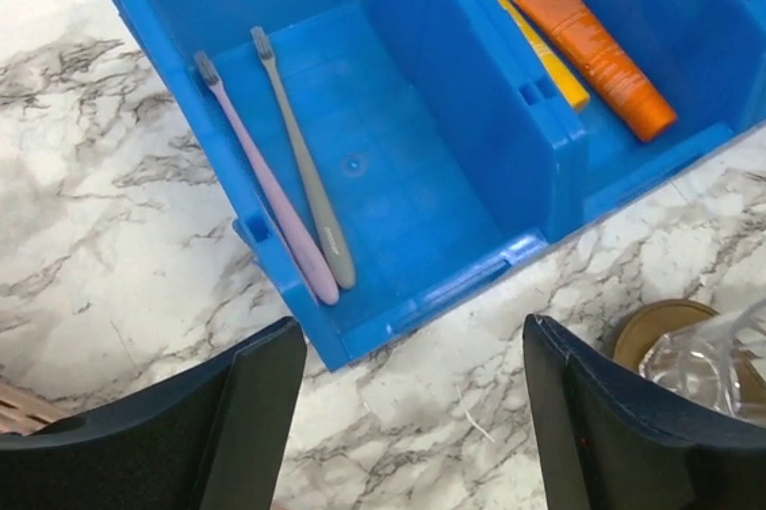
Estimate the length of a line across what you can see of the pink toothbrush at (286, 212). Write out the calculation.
True size ~ 17.9 cm
Opposite edges: (207, 57), (332, 303)
Size in the image = sqrt((332 - 207)**2 + (303 - 57)**2) = 276 px
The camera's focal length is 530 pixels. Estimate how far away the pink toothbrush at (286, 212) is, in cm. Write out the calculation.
Distance from the camera = focal length * true size / size in the image = 530 * 17.9 / 276 = 34.4 cm
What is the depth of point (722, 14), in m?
0.307
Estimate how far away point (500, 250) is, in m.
0.295
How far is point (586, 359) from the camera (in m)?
0.108
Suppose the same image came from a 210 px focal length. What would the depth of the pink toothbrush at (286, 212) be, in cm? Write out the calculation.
Distance from the camera = focal length * true size / size in the image = 210 * 17.9 / 276 = 13.6 cm
